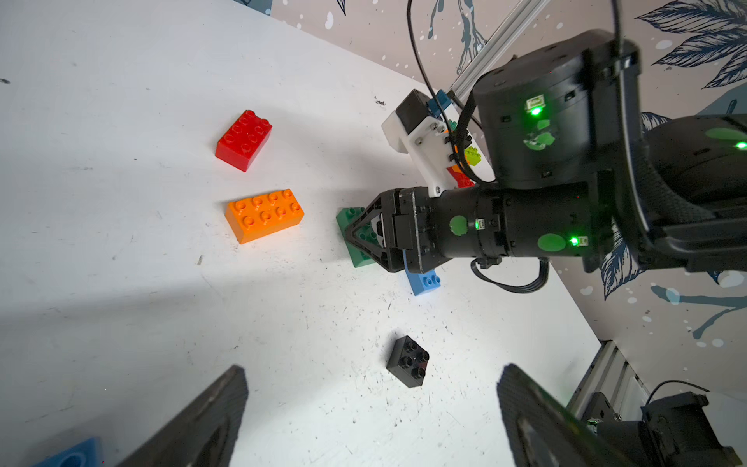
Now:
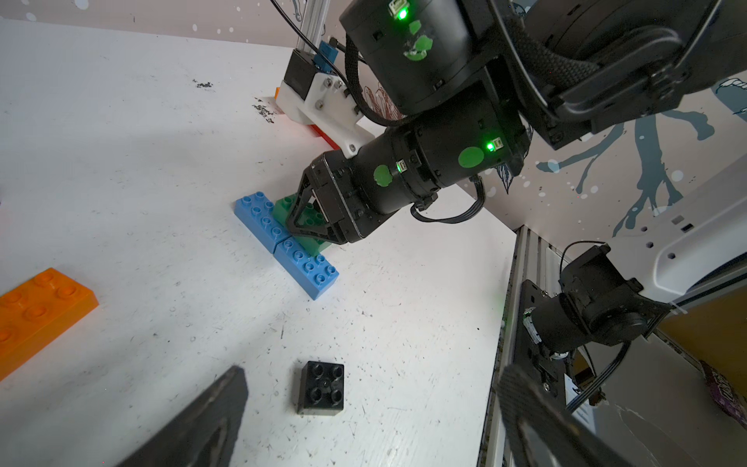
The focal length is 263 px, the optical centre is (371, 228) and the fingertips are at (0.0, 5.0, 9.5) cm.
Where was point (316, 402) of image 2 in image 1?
[408, 367]
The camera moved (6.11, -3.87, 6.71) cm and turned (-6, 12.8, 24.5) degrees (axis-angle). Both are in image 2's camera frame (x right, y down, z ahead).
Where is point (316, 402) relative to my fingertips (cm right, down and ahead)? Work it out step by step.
In image 1: (408, 367)
Lens distortion: small
With the camera's turn undone = (408, 367) rotated by (6, -12.8, -24.5) degrees = (395, 317)
Shift in y = 317 − 402 = -85 px
Pixels from centre = 317 − 228 = 89 px
Depth = (focal length × move down − pixels from centre × move ahead) / shift = (263 × (-3.87) − 89 × 6.71) / (-85) = (-1017.81 − 597.19) / (-85) = -1615 / (-85) = 19.0 cm
Right of the camera ≈ -4.0 cm
Down from the camera ≈ 11.8 cm
Offset = (right, down, depth) − fingertips = (-4.0, 11.8, 19.0) − (0.0, 5.0, 9.5) = (-4.0, 6.8, 9.5) cm
If I closed now, would that point be between the fingertips? no
